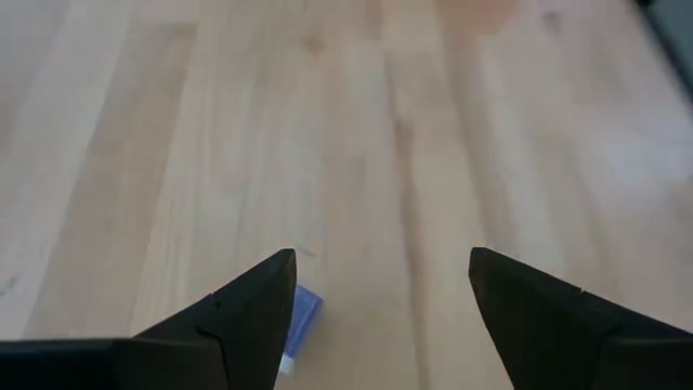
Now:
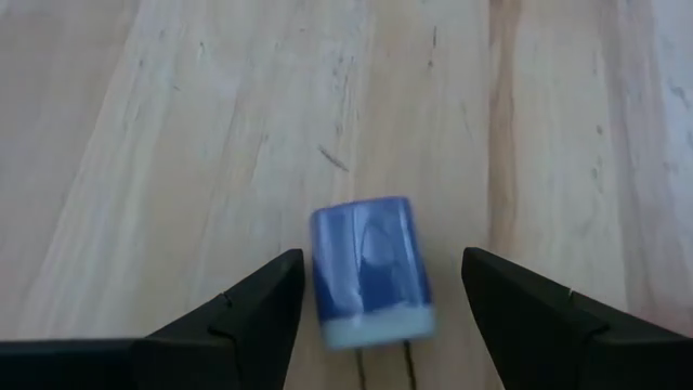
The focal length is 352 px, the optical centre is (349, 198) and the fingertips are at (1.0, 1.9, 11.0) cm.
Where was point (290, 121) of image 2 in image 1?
[276, 230]
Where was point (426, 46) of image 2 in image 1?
[358, 166]
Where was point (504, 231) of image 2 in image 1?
[419, 290]
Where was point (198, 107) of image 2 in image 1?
[215, 229]
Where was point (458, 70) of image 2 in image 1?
[380, 181]
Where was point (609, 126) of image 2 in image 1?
[478, 220]
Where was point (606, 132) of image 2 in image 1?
[477, 224]
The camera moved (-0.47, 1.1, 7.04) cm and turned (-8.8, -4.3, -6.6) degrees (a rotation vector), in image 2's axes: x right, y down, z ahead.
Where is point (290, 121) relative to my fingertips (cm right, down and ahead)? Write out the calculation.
In image 1: (276, 230)
Lens distortion: small
Without the rotation = (276, 230) rotated by (8.8, 4.3, 6.6) degrees = (303, 169)
Disparity in y = 169 - 121 = 48 px
Pixels from centre = 169 - 198 = -29 px
Depth = (focal length * move down - pixels from centre * move ahead) / disparity = (352 * 1.1 - (-29) * 7.04) / 48 = (387.2 - (-204.16)) / 48 = 591.36 / 48 = 12.3 cm
Right of the camera = (x - centre x) * depth / focal length = (290 - 349) * 12.3 / 352 = -2.1 cm
Down from the camera = (y - centre y) * depth / focal length = (121 - 198) * 12.3 / 352 = -2.7 cm
From the fingertips = (right, down, depth) - fingertips = (-2.1, -2.7, 12.3) - (1.0, 1.9, 11.0) = (-3.1, -4.6, 1.3) cm
Would closing now pinch that exact spot? no
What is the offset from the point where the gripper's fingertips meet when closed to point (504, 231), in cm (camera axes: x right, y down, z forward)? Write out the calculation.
In image 1: (419, 290)
Lens distortion: small
Without the rotation = (419, 290) rotated by (8.8, 4.3, 6.6) degrees = (437, 244)
Disparity in x = 437 - 504 = -67 px
Pixels from centre = 437 - 349 = 88 px
Depth = (focal length * move right - pixels from centre * move ahead) / disparity = (352 * (-0.47) - 88 * 7.04) / (-67) = (-165.44 - 619.52) / (-67) = -784.96 / (-67) = 11.7 cm
Right of the camera = (x - centre x) * depth / focal length = (504 - 349) * 11.7 / 352 = 5.2 cm
Down from the camera = (y - centre y) * depth / focal length = (231 - 198) * 11.7 / 352 = 1.1 cm
From the fingertips = (right, down, depth) - fingertips = (5.2, 1.1, 11.7) - (1.0, 1.9, 11.0) = (4.2, -0.8, 0.7) cm
Would closing now pinch that exact spot? maybe
